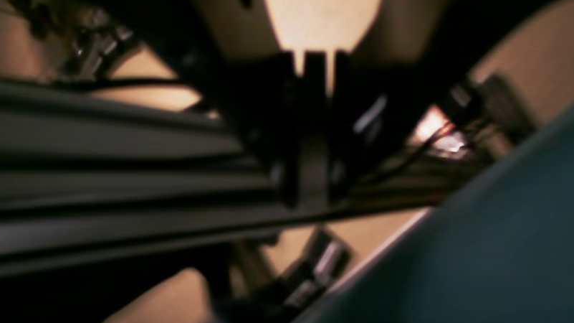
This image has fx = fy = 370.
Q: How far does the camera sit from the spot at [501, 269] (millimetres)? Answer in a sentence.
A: The camera sees the spot at [501, 269] at a depth of 128 millimeters.
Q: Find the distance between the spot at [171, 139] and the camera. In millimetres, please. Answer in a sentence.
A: Seen from the camera, the spot at [171, 139] lies at a depth of 197 millimeters.
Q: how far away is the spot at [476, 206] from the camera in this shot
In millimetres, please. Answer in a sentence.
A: Relative to the camera, the spot at [476, 206] sits at a depth of 133 millimeters.
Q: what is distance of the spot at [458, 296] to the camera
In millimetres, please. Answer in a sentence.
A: From the lens, the spot at [458, 296] is about 136 millimeters away.
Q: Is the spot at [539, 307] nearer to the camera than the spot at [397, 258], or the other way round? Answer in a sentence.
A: Between the spot at [397, 258] and the spot at [539, 307], the one more in the foreground is the spot at [539, 307].
